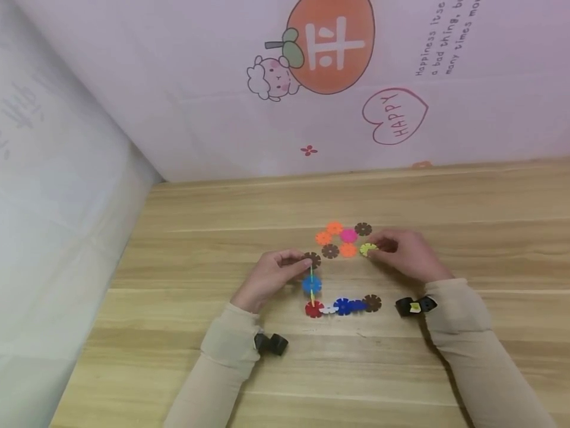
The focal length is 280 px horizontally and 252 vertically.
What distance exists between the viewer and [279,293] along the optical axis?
1.648 ft

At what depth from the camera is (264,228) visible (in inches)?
23.25

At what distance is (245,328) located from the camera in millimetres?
391

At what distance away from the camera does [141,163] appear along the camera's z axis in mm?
675

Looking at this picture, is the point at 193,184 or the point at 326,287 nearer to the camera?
the point at 326,287

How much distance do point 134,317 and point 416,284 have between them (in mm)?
500

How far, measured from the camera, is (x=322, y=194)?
617 mm

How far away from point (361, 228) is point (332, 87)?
0.951 feet

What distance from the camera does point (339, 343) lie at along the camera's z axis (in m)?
0.444

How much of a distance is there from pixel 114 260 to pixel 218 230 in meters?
0.226

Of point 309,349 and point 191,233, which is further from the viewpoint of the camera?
point 191,233

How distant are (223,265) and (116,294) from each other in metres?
0.214

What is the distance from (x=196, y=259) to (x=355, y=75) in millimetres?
464

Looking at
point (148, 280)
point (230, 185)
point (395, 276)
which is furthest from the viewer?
point (230, 185)

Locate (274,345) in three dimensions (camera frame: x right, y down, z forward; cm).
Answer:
(-1.5, 21.4, 41.6)

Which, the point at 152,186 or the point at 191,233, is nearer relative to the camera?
the point at 191,233

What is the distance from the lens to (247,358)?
0.387 m

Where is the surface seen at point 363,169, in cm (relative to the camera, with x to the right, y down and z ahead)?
(18.2, -11.5, 65.6)

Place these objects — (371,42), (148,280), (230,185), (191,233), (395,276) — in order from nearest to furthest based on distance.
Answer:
(371,42) < (395,276) < (148,280) < (191,233) < (230,185)

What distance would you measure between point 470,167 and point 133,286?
0.733 meters

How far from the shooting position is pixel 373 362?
0.425m

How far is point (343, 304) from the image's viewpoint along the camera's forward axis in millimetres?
466

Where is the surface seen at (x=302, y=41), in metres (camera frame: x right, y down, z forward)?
(0.025, -0.274, 0.403)
